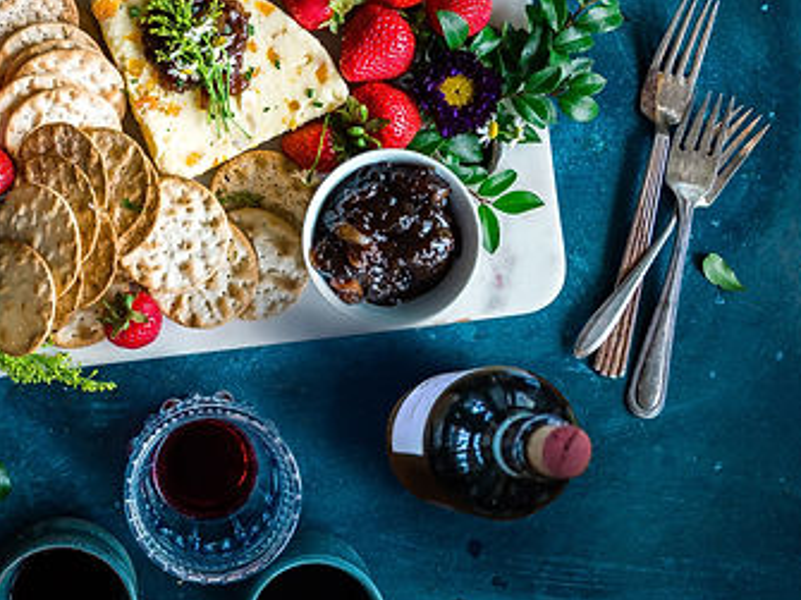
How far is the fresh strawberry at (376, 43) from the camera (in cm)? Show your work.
Edges: (374, 4), (374, 82)
Actual size ≈ 3.8 cm
Size in the image = 82 - 4 = 78 px
Focal length ≈ 1780 px
Depth = focal length * actual size / size in the image = 1780 * 3.8 / 78 = 86.7 cm
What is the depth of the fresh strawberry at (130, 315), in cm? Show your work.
Edges: (132, 287), (132, 350)
Actual size ≈ 3.1 cm
Size in the image = 350 - 287 = 63 px
Depth = focal length * actual size / size in the image = 1780 * 3.1 / 63 = 87.6 cm
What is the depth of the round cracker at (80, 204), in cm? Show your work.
Edges: (26, 159), (94, 249)
Actual size ≈ 5.5 cm
Size in the image = sqrt((94 - 26)^2 + (249 - 159)^2) = 113 px
Depth = focal length * actual size / size in the image = 1780 * 5.5 / 113 = 86.6 cm
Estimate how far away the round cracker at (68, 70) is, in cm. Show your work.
Edges: (19, 65), (127, 105)
Actual size ≈ 5.6 cm
Size in the image = sqrt((127 - 19)^2 + (105 - 65)^2) = 115 px
Depth = focal length * actual size / size in the image = 1780 * 5.6 / 115 = 86.7 cm
